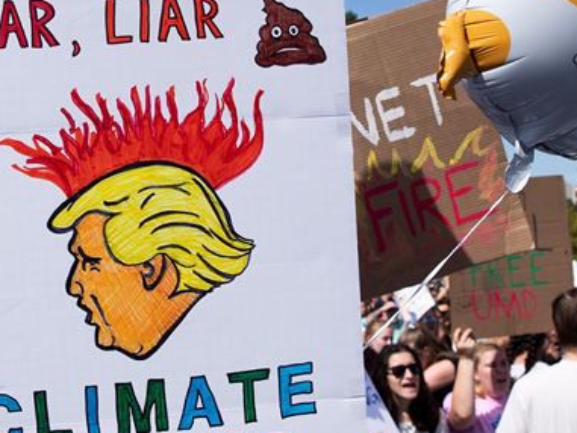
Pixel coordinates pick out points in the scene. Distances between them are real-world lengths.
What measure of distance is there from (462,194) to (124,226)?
1.78 m

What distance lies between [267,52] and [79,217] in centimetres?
45

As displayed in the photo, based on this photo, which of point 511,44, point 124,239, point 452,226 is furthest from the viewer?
point 452,226

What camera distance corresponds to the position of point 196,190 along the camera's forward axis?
5.87ft

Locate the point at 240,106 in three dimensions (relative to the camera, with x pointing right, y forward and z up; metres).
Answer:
(-0.09, 1.80, 0.20)

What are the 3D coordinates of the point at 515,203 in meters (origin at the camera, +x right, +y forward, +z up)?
(0.73, 3.36, 0.04)

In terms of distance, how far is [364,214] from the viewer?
3.35m

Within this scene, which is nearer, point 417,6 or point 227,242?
point 227,242

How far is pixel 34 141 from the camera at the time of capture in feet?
5.56

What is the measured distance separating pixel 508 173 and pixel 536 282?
9.88 ft

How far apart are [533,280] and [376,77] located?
270 cm

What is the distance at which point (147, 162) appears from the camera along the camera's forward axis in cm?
178

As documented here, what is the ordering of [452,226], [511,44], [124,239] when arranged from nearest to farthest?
[124,239] → [511,44] → [452,226]

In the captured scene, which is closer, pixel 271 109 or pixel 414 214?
pixel 271 109

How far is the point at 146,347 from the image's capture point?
1747 millimetres

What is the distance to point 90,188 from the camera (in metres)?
1.73

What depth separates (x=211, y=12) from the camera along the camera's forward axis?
1787 millimetres

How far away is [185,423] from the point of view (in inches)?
69.3

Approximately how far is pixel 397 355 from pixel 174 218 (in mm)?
3963

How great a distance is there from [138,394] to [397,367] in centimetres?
388

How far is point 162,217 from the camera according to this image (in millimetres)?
1770

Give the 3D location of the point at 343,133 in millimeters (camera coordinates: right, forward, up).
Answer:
(98, 1855, 152)

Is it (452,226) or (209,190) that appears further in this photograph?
(452,226)
